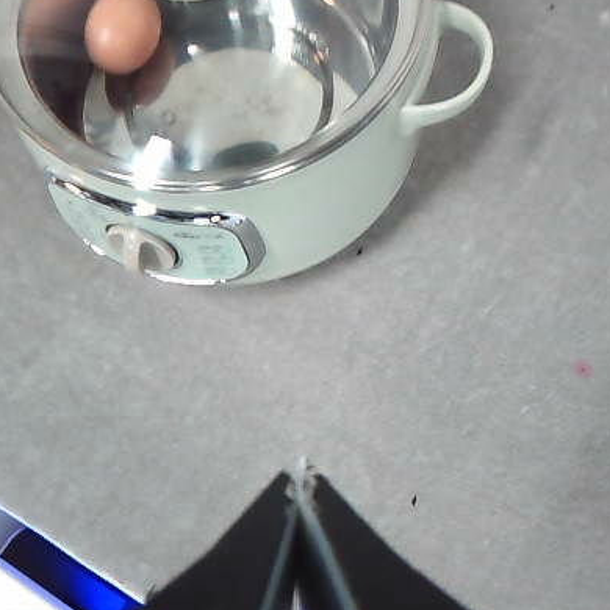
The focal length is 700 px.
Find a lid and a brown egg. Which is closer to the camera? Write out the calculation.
Lid: at (265, 72), depth ≈ 47.2 cm
Brown egg: at (125, 17), depth ≈ 42.1 cm
Compare the depths: 42.1 < 47.2
Closer to the camera: brown egg
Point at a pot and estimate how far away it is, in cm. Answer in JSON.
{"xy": [337, 64], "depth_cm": 44.8}
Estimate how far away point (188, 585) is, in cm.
8.7
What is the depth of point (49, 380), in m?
0.450
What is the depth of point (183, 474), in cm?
42.9
